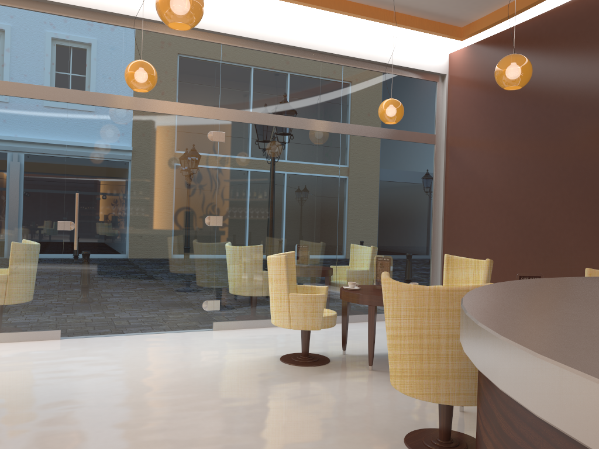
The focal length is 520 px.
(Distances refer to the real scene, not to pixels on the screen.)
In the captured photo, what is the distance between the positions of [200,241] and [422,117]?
11.8 feet

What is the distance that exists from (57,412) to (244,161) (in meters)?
3.60

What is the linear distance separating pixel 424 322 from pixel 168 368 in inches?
102

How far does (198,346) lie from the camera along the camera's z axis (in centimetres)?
533

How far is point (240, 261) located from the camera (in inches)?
247

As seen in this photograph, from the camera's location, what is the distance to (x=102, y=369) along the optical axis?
14.6 ft

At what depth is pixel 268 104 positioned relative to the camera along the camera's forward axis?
6.40 m

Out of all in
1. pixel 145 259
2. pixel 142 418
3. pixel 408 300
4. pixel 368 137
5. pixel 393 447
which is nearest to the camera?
pixel 408 300

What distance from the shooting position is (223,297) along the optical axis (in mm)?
6188

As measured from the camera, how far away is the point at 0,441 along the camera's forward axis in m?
2.96

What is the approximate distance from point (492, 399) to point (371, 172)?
5990mm

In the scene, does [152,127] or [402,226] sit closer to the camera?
[152,127]

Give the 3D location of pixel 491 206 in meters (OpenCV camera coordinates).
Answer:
(2.44, -0.23, 6.61)

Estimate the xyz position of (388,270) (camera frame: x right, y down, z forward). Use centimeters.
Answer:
(87, 45, 504)

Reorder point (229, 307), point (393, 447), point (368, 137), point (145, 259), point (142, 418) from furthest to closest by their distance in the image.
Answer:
1. point (368, 137)
2. point (229, 307)
3. point (145, 259)
4. point (142, 418)
5. point (393, 447)

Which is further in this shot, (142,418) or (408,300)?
(142,418)

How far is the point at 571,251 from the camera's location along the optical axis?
5.50 metres

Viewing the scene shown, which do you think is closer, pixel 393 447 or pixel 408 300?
pixel 408 300

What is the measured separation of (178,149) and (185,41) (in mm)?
1249

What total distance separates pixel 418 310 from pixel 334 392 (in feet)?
4.95

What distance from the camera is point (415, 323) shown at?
2835 millimetres

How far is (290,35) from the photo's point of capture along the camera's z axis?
21.0 ft

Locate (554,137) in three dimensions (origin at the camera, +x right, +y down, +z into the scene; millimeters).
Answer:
(2825, -961, 5740)
